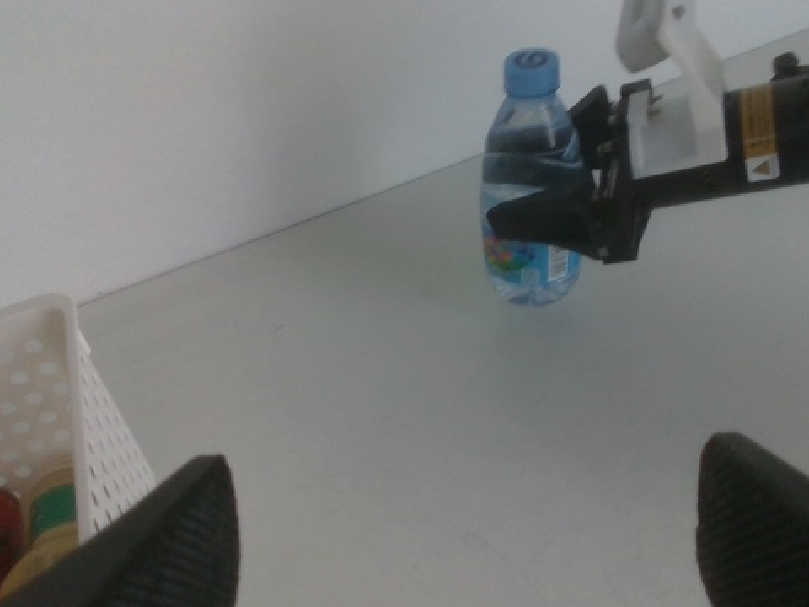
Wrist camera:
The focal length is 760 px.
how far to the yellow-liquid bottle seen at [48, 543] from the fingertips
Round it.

34 cm.

